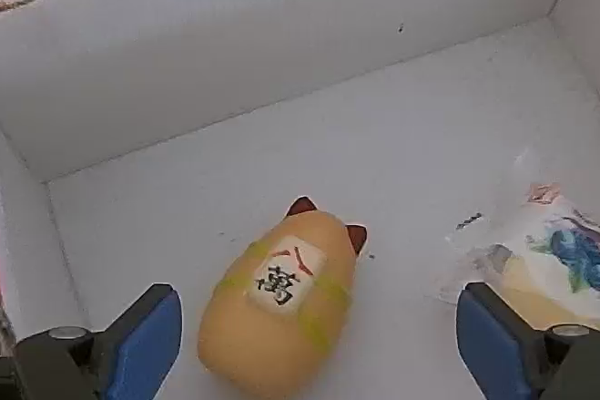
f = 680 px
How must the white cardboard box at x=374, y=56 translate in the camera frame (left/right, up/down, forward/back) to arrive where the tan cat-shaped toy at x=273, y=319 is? 1.6 in to the left, then 3.9 in down, then 3.6 in back.
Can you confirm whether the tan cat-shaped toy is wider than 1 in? Yes.
